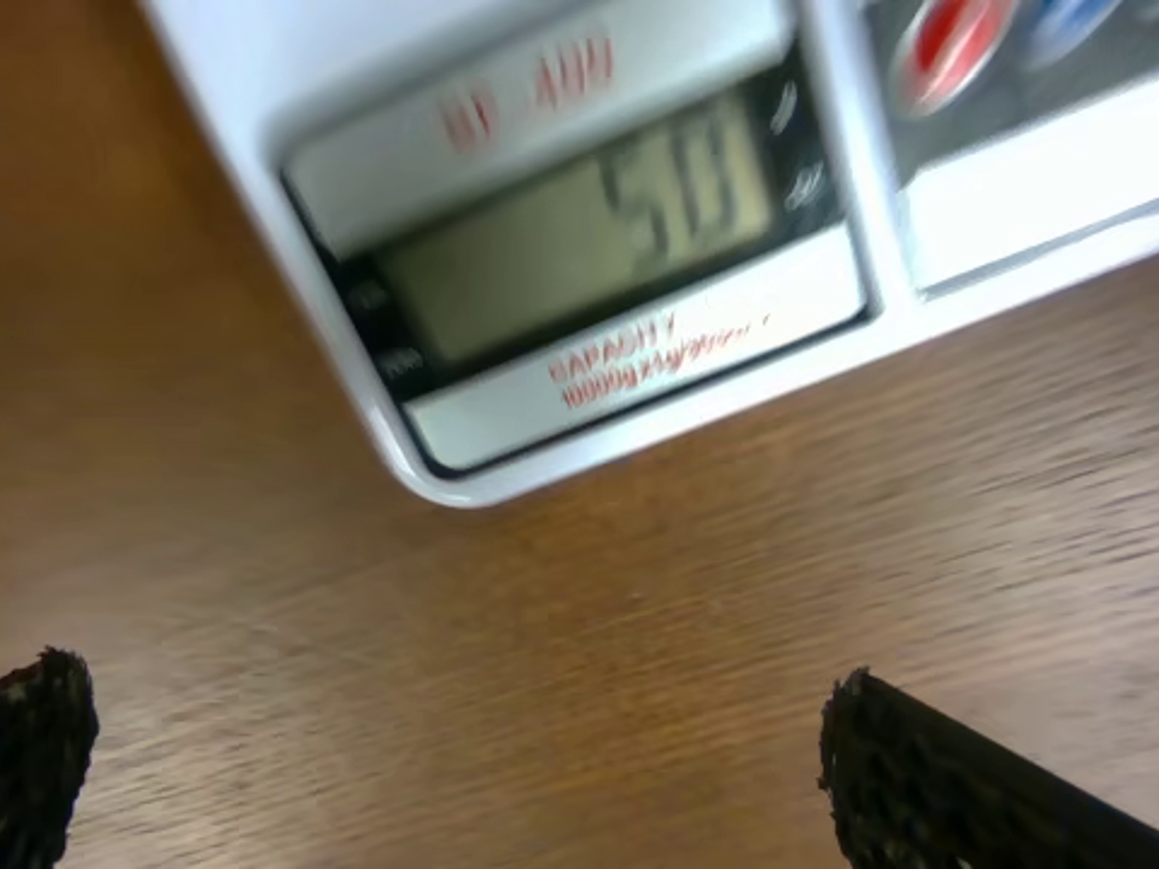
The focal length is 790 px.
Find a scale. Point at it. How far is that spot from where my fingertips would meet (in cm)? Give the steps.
Where the fingertips would meet: pixel (464, 712), depth ~ 9.5 cm
Scale: pixel (624, 208), depth ~ 10.4 cm
Ahead = object depth - fingertip depth = 10.4 - 9.5 = 0.9 cm
Right of the fingertips ~ 2.1 cm
Down from the fingertips ~ -6.4 cm
Straight-line distance = sqrt(ahead**2 + right**2 + down**2) = sqrt(0.9**2 + 2.1**2 + (-6.4)**2) = 6.8 cm
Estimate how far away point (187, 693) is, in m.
0.155
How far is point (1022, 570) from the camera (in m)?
0.135
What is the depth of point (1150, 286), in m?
0.120
